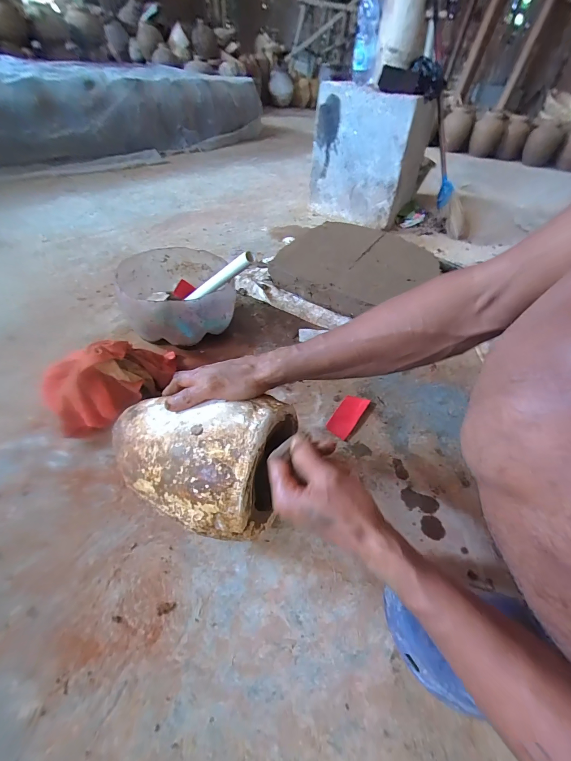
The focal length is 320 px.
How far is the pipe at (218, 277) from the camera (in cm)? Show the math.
Edges: (190, 300), (251, 253)
Actual size: about 16.3 cm
Size in pixels = sqrt((251 - 190)^2 + (300 - 253)^2) = 77 px
Distance from the camera = focal length * actual size / size in pixels = 320 * 16.3 / 77 = 67.7 cm
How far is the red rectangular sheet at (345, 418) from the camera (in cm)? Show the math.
Edges: (359, 397), (334, 436)
Actual size: about 8.5 cm
Size in pixels = sqrt((359 - 334)^2 + (436 - 397)^2) = 46 px
Distance from the camera = focal length * actual size / size in pixels = 320 * 8.5 / 46 = 59.1 cm
